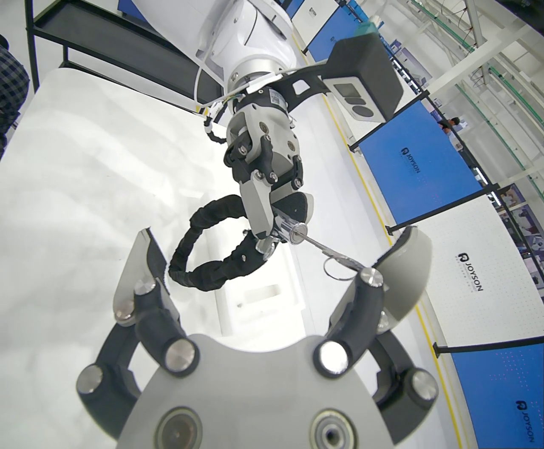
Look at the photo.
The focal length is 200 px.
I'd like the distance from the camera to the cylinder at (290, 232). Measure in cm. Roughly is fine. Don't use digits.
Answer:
Sixteen centimetres.
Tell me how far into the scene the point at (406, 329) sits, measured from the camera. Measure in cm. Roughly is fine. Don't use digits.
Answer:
One hundred ninety-two centimetres.
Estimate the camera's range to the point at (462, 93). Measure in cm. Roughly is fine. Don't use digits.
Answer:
Three hundred forty-nine centimetres.
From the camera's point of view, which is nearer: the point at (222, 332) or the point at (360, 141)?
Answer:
The point at (222, 332).
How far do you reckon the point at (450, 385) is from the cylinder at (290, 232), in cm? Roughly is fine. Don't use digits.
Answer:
Three hundred thirty-two centimetres.
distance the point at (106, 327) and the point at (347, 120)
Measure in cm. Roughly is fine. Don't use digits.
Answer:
Four hundred centimetres.
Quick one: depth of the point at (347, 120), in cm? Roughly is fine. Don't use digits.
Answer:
Three hundred forty-seven centimetres.
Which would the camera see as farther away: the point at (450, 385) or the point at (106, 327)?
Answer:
The point at (450, 385).
